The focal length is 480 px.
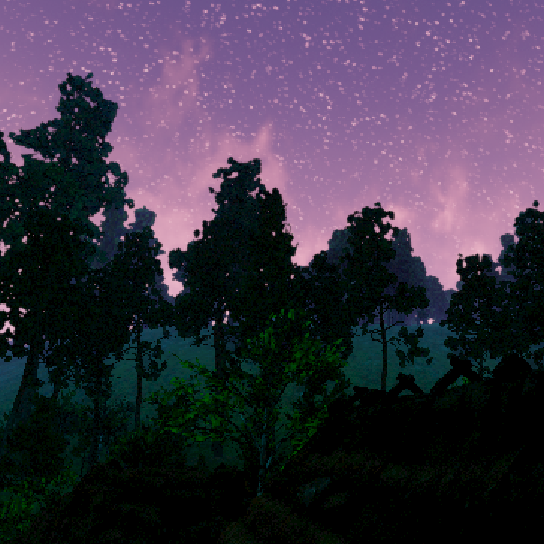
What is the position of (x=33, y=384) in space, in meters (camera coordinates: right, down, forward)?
(-26.40, 12.56, 54.78)

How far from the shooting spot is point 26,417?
6538 cm

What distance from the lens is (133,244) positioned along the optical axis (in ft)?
212

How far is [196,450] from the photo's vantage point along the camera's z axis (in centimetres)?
6288

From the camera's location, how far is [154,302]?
6460 centimetres

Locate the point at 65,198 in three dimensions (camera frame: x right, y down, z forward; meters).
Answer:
(-29.64, -10.65, 70.61)

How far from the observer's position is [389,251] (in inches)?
2228

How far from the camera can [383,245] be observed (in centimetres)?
5555

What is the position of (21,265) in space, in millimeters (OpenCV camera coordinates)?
(-27033, -730, 53471)

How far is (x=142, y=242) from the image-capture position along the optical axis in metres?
64.7

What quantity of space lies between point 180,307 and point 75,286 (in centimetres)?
1184

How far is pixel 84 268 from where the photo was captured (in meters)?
56.6

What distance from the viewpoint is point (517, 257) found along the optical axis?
54164mm
